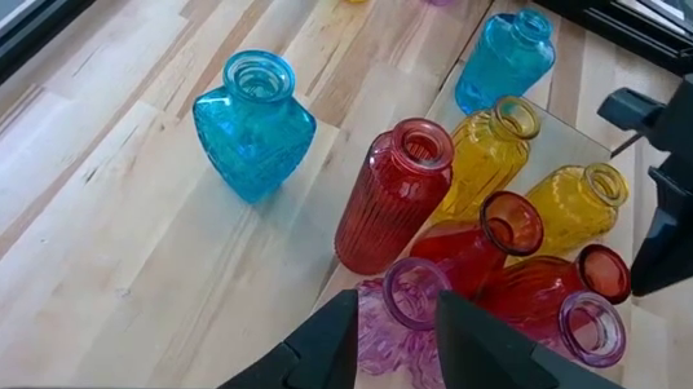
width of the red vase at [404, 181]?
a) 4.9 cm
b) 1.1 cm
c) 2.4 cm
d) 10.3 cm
a)

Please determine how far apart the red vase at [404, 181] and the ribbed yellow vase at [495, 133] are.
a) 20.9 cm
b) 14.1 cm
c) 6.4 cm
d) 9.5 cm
d)

